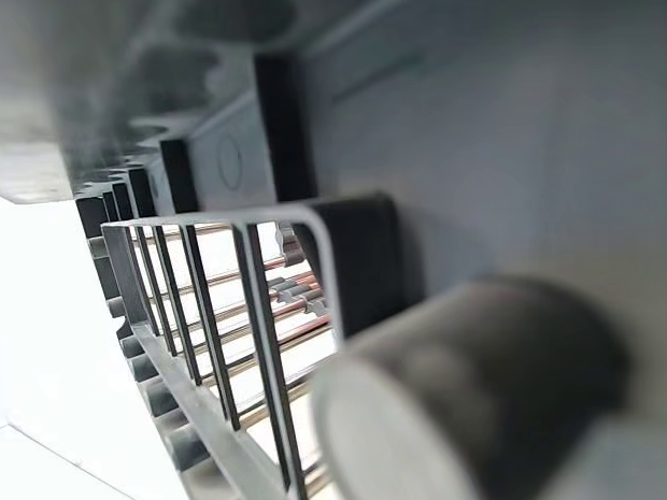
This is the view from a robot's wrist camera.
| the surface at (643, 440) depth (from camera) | 3.9 centimetres |
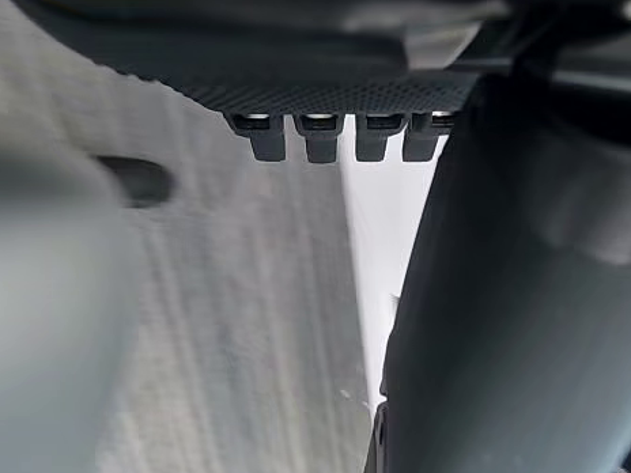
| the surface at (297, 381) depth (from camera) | 75.8 centimetres |
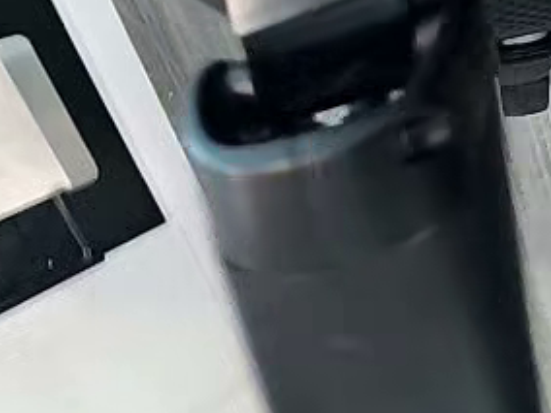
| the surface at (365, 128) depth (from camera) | 4.6 centimetres |
